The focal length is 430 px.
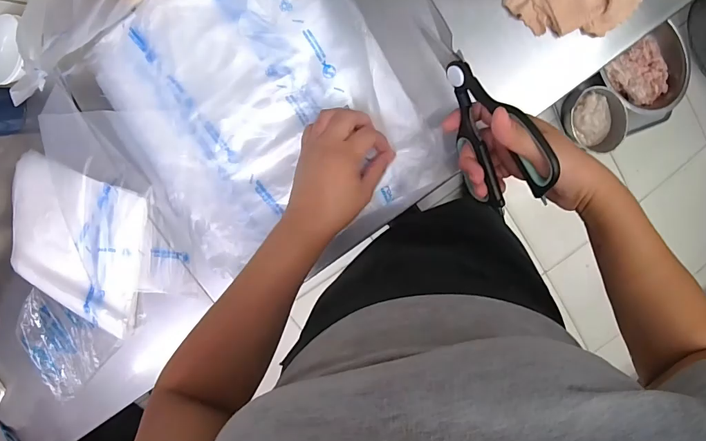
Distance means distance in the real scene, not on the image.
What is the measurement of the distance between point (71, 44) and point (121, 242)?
0.276 metres

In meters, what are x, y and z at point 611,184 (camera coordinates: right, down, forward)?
(0.216, -0.032, 0.307)

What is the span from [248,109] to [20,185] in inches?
16.65

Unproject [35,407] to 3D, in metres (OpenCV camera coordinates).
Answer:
(-1.071, 0.619, 1.024)

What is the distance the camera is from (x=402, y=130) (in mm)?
435

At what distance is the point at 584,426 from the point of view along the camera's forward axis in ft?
0.504

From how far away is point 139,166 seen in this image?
0.491 m

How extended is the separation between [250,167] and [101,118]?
0.236 meters

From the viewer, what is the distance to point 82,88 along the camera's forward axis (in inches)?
19.10

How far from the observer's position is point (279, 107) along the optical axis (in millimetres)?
448

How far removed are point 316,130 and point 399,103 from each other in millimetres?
90

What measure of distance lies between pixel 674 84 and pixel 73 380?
1727mm

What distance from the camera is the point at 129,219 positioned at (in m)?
0.505

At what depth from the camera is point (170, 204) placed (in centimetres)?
48.5

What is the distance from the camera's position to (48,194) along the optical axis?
50.5 cm

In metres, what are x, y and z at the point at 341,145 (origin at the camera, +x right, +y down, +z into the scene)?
(-0.010, -0.068, 0.386)

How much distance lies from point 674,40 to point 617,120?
34.9cm

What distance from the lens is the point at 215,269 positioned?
49.5cm
